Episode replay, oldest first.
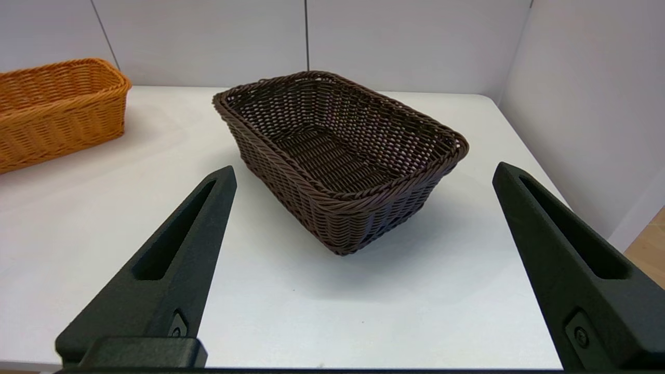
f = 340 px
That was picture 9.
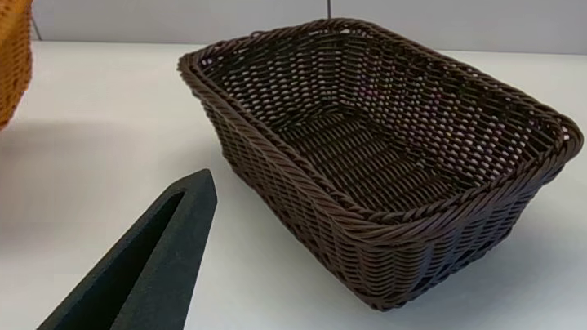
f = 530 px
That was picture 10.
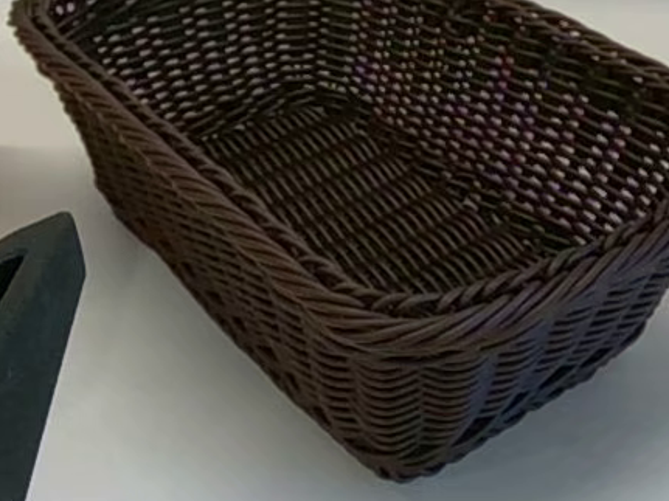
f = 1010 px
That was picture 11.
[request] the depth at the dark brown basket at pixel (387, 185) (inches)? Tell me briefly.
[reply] Estimated at 17.6 inches.
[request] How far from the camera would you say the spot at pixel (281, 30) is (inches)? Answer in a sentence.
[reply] The camera is 19.5 inches from the spot at pixel (281, 30).
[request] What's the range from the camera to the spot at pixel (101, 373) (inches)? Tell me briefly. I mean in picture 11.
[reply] Around 14.4 inches.
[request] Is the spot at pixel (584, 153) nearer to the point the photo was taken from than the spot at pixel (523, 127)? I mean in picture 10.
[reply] No.
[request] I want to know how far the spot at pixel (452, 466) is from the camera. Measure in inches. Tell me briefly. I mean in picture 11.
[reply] Looks like 12.9 inches.
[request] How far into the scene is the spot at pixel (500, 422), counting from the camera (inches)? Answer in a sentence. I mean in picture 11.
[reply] I'd estimate 12.2 inches.
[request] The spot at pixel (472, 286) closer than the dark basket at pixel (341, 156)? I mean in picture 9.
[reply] Yes.
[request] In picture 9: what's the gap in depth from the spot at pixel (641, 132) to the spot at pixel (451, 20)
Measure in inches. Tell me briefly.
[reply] 8.7 inches behind.
